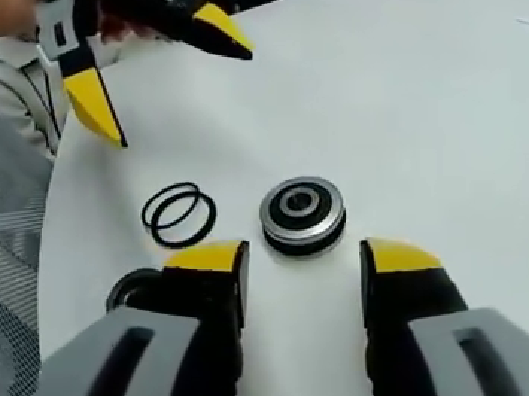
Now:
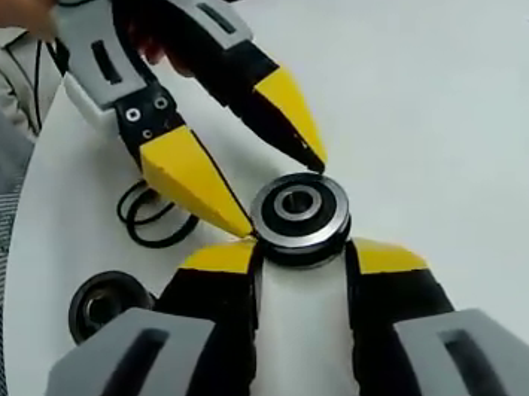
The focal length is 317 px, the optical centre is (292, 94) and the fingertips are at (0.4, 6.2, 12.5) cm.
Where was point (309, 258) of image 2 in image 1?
[310, 248]
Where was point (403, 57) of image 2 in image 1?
[394, 64]
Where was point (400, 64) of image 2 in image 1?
[391, 71]
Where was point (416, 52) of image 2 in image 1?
[407, 59]
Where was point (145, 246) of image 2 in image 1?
[169, 247]
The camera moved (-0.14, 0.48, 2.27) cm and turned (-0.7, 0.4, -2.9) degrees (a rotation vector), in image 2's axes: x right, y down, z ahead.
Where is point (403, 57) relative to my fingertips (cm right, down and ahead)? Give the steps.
Match in image 1: (394, 64)
Lens distortion: small
Corrected for the turn = (394, 64) rotated by (0.7, -0.4, 2.9) degrees = (393, 65)
Shift in x = 393 − 403 = -10 px
Pixels from centre = 393 − 292 = 101 px
Depth = (focal length × move right − pixels from centre × move ahead) / shift = (317 × (-0.14) − 101 × 2.27) / (-10) = (-44.38 − 229.27) / (-10) = -273.65 / (-10) = 27.4 cm
Right of the camera ≈ 10.0 cm
Down from the camera ≈ -3.3 cm
Offset = (right, down, depth) − fingertips = (10.0, -3.3, 27.4) − (0.4, 6.2, 12.5) = (9.6, -9.5, 14.9) cm
Between the fingers? no
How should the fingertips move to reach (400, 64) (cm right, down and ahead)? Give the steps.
Match in image 1: (391, 71)
Lens distortion: small
Corrected for the turn = (391, 71) rotated by (0.7, -0.4, 2.9) degrees = (390, 72)
Shift in x = 390 − 400 = -10 px
Pixels from centre = 390 − 292 = 98 px
Depth = (focal length × move right − pixels from centre × move ahead) / shift = (317 × (-0.14) − 98 × 2.27) / (-10) = (-44.38 − 222.46) / (-10) = -266.84 / (-10) = 26.7 cm
Right of the camera ≈ 9.4 cm
Down from the camera ≈ -2.6 cm
Offset = (right, down, depth) − fingertips = (9.4, -2.6, 26.7) − (0.4, 6.2, 12.5) = (9.0, -8.8, 14.2) cm
Between the fingers? no
